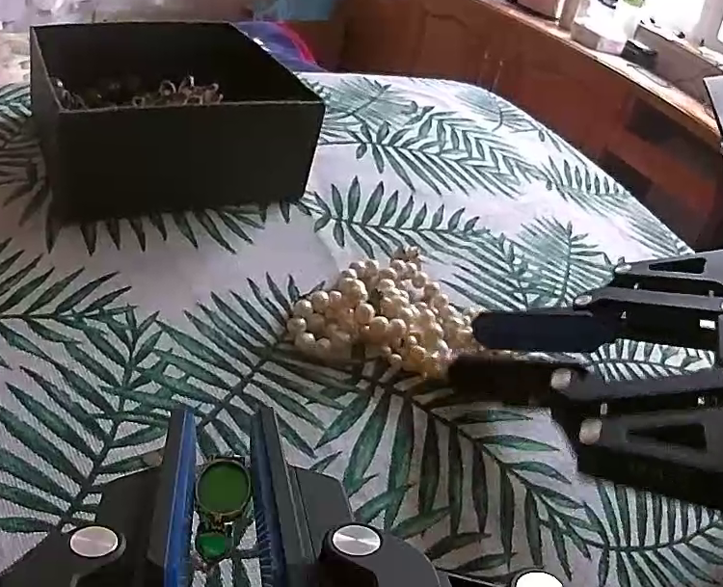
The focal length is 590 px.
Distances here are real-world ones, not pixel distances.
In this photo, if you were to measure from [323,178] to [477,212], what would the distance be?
0.097 meters

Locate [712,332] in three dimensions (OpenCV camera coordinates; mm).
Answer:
(138, 15, 201)

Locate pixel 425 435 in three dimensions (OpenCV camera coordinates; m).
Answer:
(0.025, 0.051, 0.213)

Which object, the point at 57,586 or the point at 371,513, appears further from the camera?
the point at 371,513

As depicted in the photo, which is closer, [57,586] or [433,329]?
[57,586]

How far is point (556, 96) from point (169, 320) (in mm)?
1425

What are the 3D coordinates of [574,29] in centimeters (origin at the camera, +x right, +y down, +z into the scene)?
(60.3, -68.3, 141.2)

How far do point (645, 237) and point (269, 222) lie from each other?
0.957 ft

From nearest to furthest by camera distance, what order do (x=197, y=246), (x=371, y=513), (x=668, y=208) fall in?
(x=371, y=513), (x=197, y=246), (x=668, y=208)

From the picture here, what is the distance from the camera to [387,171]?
1.186 feet

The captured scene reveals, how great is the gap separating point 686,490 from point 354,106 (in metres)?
0.358

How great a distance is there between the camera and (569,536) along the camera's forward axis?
19.5 centimetres

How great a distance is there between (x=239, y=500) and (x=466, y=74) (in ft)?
5.506

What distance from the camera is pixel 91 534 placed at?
2.85 inches

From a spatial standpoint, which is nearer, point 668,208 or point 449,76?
point 668,208

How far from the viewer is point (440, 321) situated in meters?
0.258

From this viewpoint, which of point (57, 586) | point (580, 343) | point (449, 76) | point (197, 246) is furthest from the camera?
point (449, 76)

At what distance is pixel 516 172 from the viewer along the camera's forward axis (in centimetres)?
42.1

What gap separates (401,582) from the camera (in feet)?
0.235

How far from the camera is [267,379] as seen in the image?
0.210m

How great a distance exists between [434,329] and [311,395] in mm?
59

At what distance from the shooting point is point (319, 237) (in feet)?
0.937

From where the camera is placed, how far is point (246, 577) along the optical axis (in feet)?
0.498
